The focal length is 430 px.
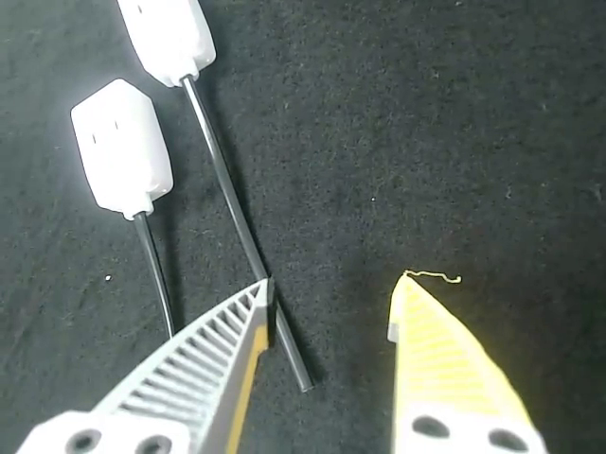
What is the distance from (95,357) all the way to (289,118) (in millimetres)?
125

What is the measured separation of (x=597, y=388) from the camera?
122 millimetres

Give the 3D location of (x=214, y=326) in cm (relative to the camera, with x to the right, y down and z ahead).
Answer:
(-1.9, 2.6, 10.7)

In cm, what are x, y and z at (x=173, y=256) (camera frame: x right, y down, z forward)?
(-4.8, 1.4, 17.5)

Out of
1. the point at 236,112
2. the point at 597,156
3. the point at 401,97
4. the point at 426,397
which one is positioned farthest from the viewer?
the point at 236,112

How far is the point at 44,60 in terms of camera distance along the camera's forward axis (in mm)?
227

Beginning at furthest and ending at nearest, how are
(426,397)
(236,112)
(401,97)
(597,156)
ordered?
1. (236,112)
2. (401,97)
3. (597,156)
4. (426,397)

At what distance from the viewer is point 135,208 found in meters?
0.17

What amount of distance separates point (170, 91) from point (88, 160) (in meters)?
0.05

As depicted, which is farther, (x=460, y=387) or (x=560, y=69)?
(x=560, y=69)

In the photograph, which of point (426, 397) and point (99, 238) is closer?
point (426, 397)

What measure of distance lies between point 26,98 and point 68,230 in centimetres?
8.2

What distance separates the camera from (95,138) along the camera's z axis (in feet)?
0.57

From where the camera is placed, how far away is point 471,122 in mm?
149

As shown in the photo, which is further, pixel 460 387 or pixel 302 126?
pixel 302 126

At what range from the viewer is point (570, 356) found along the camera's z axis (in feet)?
0.41

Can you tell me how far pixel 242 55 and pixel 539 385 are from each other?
16.3cm

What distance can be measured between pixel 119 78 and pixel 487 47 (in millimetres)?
160

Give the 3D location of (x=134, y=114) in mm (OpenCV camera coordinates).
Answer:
(-64, -43, 176)

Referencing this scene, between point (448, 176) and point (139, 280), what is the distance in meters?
0.13

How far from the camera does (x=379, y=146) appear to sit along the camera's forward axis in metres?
0.16

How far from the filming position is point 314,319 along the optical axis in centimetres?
15.1

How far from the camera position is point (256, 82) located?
0.592ft
